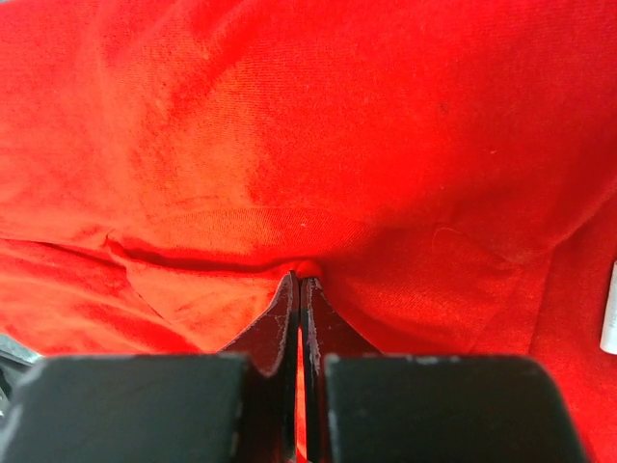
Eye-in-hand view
Q: Report the depth value at the spot at pixel 568,103. [cm]
A: 9.0
Q: Which has the larger distance to the camera, the spot at pixel 178,102 or the spot at pixel 605,240?
A: spot at pixel 178,102
Q: distance camera the spot at pixel 249,314
[cm]
A: 16.9
Q: Range to the spot at pixel 573,247, in cm?
A: 10.7
Q: What depth does the camera see the spot at pixel 274,427 at, in cm?
A: 5.7
Q: distance from the spot at pixel 249,314 to the spot at pixel 178,102, in cm?
A: 9.3
